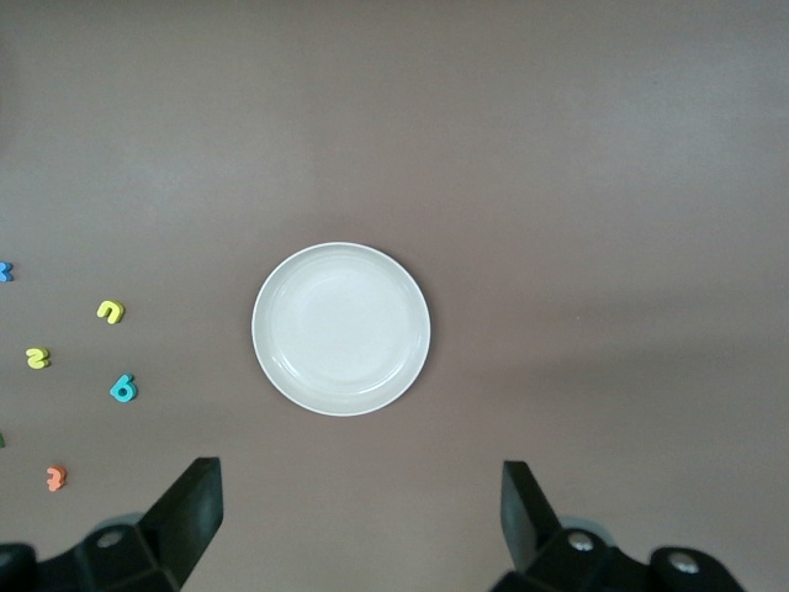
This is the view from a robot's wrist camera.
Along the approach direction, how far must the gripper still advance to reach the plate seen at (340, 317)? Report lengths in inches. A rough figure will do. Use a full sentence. For the fingertips to be even with the plate, the arm must advance 15 in.
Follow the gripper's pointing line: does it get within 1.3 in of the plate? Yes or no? No
